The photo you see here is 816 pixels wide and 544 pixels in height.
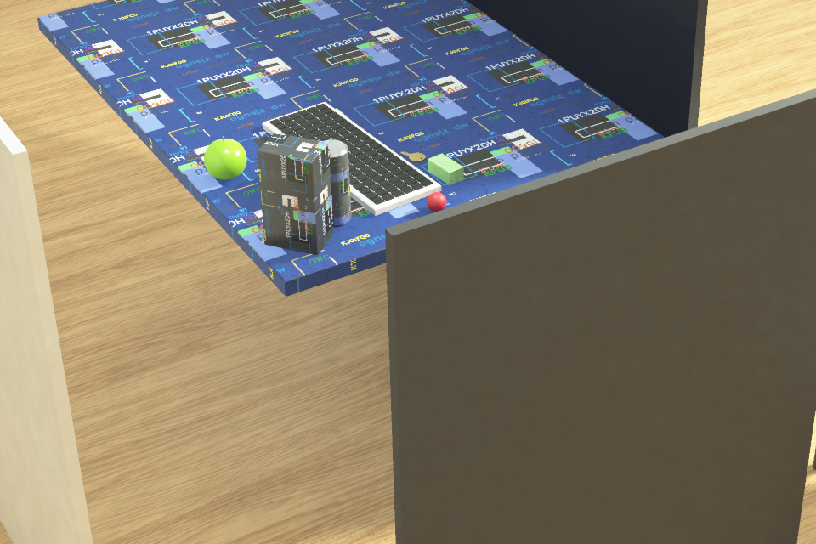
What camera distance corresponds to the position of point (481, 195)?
2.799 metres

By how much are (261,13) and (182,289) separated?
76.7 centimetres

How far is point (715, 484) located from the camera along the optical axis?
278.9 centimetres

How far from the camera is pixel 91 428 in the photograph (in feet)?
11.380

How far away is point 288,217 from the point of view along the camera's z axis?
2642 mm

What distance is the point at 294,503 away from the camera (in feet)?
10.721

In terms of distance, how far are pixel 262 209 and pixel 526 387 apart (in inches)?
20.38

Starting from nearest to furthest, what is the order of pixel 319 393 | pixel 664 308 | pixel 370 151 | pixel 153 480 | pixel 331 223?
pixel 664 308 → pixel 331 223 → pixel 370 151 → pixel 153 480 → pixel 319 393

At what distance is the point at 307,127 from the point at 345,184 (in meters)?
0.305

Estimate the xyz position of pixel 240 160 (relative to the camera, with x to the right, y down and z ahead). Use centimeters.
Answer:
(-27.5, -18.4, 282.9)

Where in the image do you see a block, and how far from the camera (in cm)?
(445, 169), 282.5 cm

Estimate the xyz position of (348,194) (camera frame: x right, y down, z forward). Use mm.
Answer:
(-93, -123, 2710)

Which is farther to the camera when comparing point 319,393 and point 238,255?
point 238,255

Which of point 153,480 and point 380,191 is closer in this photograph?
point 380,191

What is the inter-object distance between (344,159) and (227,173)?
0.838 ft

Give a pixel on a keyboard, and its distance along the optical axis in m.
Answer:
(368, 158), 2.873 m

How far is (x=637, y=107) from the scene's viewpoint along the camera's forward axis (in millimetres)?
2994

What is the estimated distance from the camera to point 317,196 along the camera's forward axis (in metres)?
2.613

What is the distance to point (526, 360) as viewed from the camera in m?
2.415
